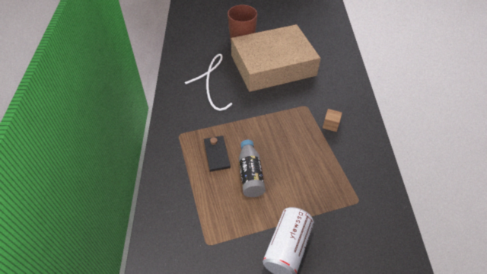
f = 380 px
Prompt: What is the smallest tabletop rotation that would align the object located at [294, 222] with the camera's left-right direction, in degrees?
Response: 67°

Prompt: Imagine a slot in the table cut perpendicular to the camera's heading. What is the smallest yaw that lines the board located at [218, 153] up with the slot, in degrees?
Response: 77°

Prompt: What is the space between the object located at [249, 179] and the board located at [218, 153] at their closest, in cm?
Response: 2.2 cm

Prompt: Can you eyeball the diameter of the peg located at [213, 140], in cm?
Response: 1.7 cm

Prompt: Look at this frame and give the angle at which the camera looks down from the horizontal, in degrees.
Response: 52°

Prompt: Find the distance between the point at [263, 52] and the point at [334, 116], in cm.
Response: 26.9 cm

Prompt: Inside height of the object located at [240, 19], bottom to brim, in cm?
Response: 9.7 cm

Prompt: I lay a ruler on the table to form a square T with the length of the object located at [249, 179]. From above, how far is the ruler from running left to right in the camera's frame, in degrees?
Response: 7°

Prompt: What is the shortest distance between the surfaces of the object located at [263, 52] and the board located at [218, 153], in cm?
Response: 17.5 cm

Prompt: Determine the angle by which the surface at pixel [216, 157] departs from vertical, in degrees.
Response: 90°

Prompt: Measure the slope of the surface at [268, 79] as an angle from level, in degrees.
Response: 90°

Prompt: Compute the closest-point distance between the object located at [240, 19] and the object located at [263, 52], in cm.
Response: 1.0 cm

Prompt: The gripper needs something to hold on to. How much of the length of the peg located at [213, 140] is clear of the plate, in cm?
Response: 0.7 cm

